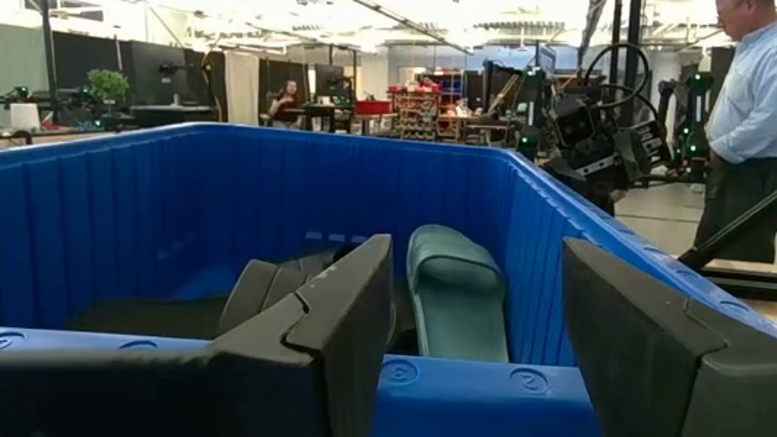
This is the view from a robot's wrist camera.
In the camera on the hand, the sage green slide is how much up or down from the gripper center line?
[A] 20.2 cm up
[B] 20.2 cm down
B
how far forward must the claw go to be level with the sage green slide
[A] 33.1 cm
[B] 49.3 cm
A
